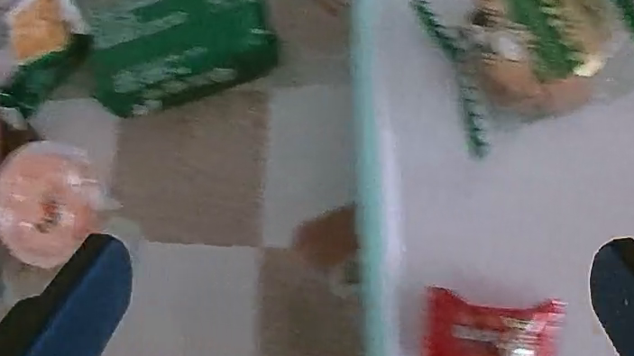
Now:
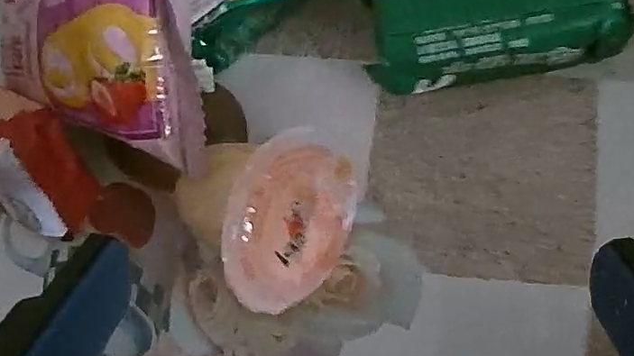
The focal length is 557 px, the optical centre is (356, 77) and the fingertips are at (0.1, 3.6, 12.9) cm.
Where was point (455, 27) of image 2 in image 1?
[137, 65]
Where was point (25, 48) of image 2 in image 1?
out of view
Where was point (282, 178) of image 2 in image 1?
[34, 175]
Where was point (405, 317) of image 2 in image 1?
[135, 274]
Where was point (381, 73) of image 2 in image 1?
[105, 103]
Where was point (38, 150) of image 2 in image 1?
out of view
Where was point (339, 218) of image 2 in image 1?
[88, 205]
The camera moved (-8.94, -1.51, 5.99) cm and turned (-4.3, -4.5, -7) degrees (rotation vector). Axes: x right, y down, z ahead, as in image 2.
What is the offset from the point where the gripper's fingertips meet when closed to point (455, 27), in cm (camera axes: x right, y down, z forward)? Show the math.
Same point in image 1: (137, 65)
Lens distortion: small
Corrected for the turn = (137, 65) rotated by (4.3, 4.5, 7) degrees = (190, 1)
Parallax in x = 190 - 455 = -265 px
Pixels from centre = 190 - 356 = -166 px
Depth = (focal length * move right - pixels from centre * move ahead) / parallax = (557 * (-8.94) - (-166) * 5.99) / (-265) = (-4979.58 - (-994.34)) / (-265) = -3985.24 / (-265) = 15.0 cm
Right of the camera = (x - centre x) * depth / focal length = (455 - 356) * 15.0 / 557 = 2.7 cm
Down from the camera = (y - centre y) * depth / focal length = (27 - 77) * 15.0 / 557 = -1.3 cm
From the fingertips = (right, down, depth) - fingertips = (2.7, -1.3, 15.0) - (0.1, 3.6, 12.9) = (2.6, -4.9, 2.1) cm
Between the fingers? no
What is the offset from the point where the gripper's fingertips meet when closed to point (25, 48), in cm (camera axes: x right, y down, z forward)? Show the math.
Same point in image 1: out of view, so can't triangulate
Depth: about 14.3 cm
Right of the camera: about -9.7 cm
Down from the camera: about -0.9 cm
From the fingertips = (right, down, depth) - fingertips = (-9.7, -0.9, 14.3) - (0.1, 3.6, 12.9) = (-9.8, -4.5, 1.4) cm
Between the fingers? no
